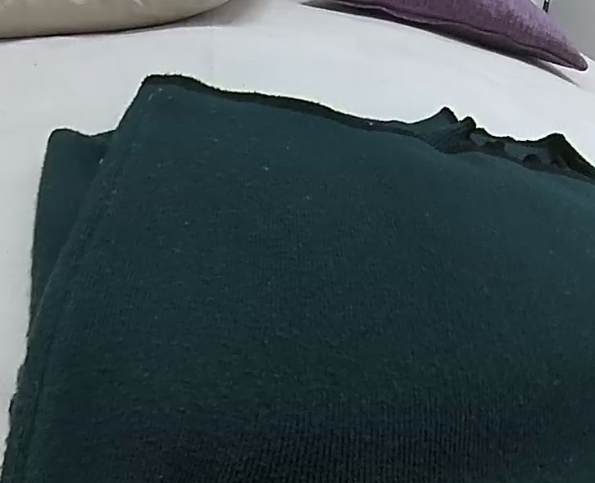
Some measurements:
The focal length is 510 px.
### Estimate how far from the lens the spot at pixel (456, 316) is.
14.9 centimetres

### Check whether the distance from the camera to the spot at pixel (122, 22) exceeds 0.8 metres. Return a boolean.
false

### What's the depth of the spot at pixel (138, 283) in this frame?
13.7 centimetres

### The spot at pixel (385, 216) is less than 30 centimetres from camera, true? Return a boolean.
true

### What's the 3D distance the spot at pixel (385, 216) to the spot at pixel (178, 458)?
11.5 centimetres

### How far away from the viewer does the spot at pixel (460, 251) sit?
17.5 centimetres

